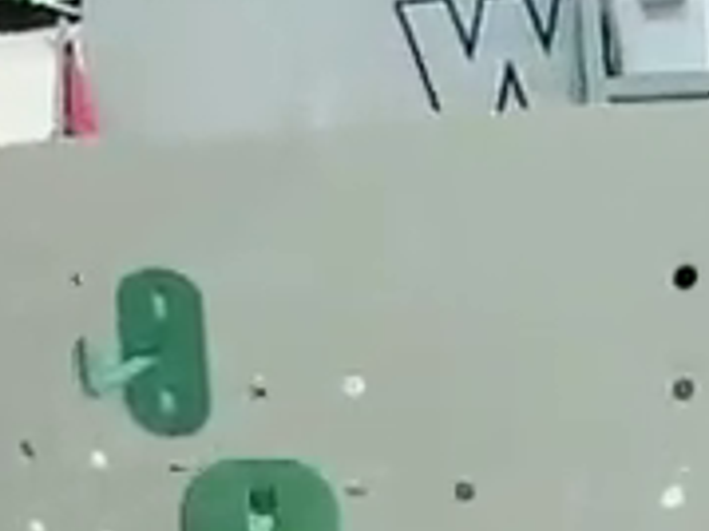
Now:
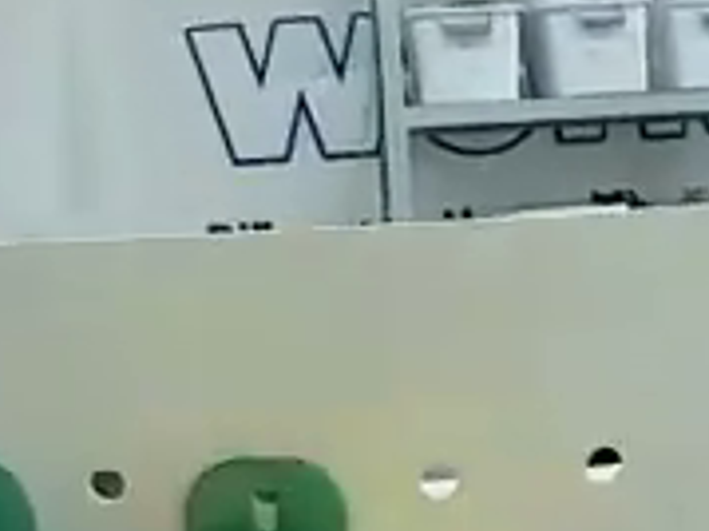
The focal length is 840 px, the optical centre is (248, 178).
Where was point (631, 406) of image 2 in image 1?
[578, 239]
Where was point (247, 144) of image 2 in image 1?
[457, 112]
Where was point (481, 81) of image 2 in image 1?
[678, 52]
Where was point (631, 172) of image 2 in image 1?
out of view
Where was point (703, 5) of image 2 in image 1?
out of view
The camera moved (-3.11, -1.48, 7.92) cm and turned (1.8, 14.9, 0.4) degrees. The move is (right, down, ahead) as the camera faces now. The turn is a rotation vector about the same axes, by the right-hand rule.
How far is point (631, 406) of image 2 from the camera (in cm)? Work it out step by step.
In image 1: (578, 239)
Lens distortion: too large to triangulate
Depth by eye ≈ 11.3 cm
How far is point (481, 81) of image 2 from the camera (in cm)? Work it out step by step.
In image 1: (678, 52)
Lens distortion: too large to triangulate
Depth by eye ≈ 196.0 cm
